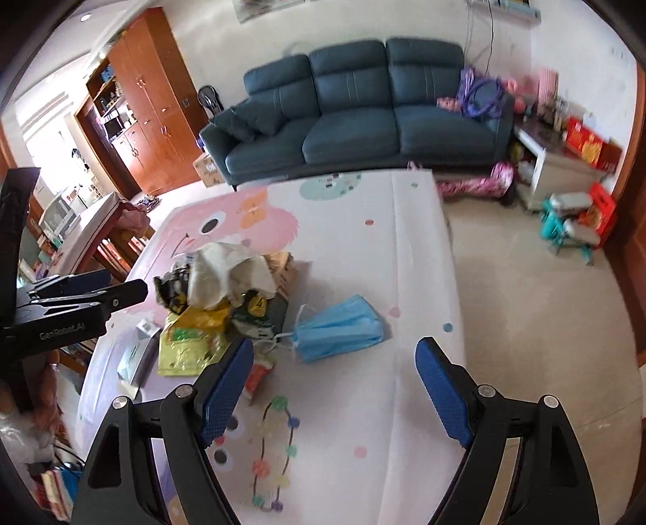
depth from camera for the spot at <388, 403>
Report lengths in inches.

8.7

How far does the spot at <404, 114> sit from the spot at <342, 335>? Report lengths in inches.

64.0

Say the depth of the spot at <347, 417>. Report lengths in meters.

0.221

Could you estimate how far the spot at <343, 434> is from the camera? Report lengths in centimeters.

21.0

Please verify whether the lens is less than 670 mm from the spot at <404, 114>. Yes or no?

No.

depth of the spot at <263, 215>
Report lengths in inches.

17.8

